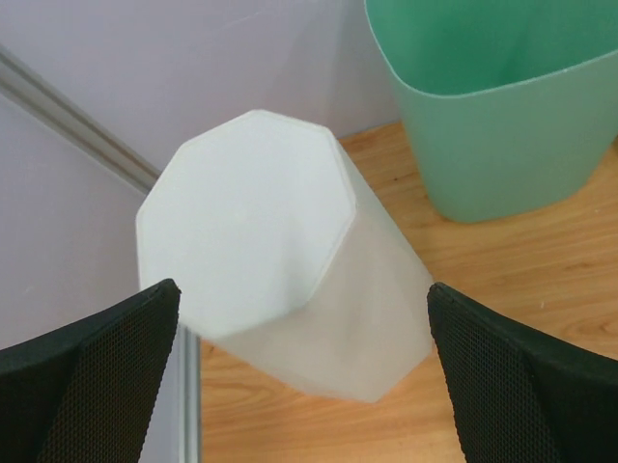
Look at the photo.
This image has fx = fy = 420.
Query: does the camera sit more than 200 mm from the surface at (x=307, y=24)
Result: yes
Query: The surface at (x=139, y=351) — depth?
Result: approx. 112 mm
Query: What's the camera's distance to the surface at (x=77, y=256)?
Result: approx. 468 mm
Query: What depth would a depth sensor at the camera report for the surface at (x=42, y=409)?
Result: approx. 71 mm
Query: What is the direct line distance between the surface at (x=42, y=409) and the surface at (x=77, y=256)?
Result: approx. 453 mm
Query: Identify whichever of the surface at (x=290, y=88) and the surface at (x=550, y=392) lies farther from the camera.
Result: the surface at (x=290, y=88)
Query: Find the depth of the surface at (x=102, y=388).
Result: approx. 92 mm
